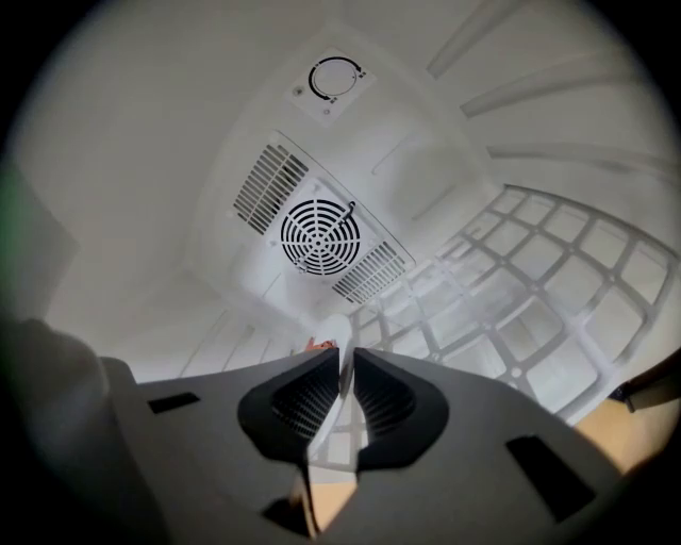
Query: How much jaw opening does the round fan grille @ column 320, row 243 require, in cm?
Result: ~7.7 cm.
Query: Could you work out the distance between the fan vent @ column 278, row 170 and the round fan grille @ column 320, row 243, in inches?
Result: ~3.1 in.
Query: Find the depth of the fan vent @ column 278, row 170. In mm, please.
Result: ~127 mm.
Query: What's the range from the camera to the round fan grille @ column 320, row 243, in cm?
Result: ~15.1 cm.
